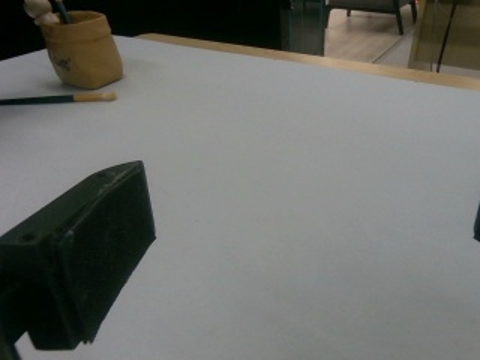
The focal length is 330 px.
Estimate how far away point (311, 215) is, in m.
0.222
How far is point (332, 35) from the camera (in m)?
3.216
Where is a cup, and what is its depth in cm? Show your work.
Pixel: (84, 50)
Opposite edges: (49, 59), (113, 38)
Span in the image = sqrt((113 - 49)^2 + (59 - 38)^2) = 67 px
Actual span: about 8.0 cm
Depth = focal length * actual span / span in the image = 330 * 8.0 / 67 = 39.4 cm
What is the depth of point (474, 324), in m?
0.156
